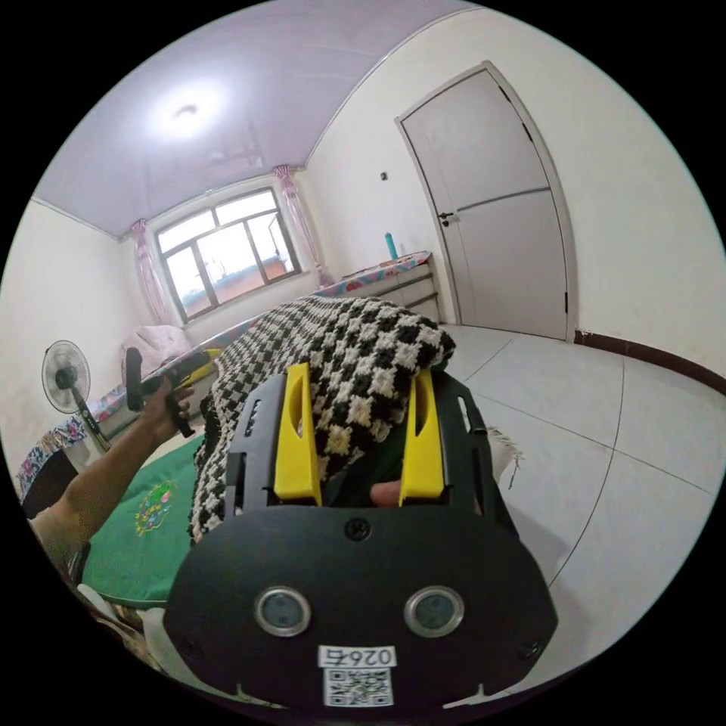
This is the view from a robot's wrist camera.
How far away does pixel (353, 552) sit from the point where this was shot?
39 mm
Quick check: how far is pixel (407, 533) from pixel (353, 552)?
14 mm
Pixel (454, 540) is how far from pixel (315, 511)?
38 mm
distance from camera to pixel (307, 527)?
44 mm
Work out how far pixel (454, 540) is from the camera's viewpoint.
40 mm
How far away does pixel (407, 533) sit from the point where this was shot?
43 mm
Looking at this photo, what's the depth of pixel (315, 511)?
48 mm
